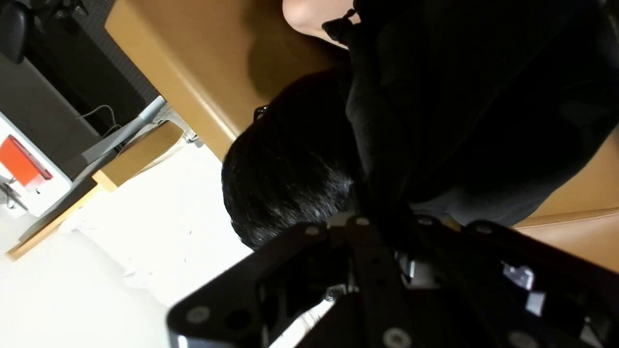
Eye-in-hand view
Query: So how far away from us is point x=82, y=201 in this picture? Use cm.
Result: 110.1 cm.
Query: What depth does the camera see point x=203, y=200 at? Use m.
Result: 1.343 m.
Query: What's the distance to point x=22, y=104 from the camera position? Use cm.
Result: 217.0 cm.
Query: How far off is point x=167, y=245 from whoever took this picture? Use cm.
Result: 172.8 cm.
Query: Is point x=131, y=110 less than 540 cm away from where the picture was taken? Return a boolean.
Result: True
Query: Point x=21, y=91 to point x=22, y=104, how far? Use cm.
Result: 8.8 cm.
